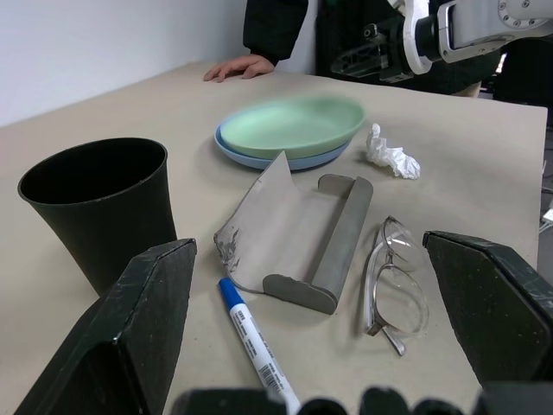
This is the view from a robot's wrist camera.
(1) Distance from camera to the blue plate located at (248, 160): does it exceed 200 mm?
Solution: yes
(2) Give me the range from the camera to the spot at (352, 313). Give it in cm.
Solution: roughly 25.1 cm
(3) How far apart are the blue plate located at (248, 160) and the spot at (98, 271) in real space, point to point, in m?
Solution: roughly 0.228 m
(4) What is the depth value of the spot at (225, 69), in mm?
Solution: roughly 783 mm
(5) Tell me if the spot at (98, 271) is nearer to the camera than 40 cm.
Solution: yes
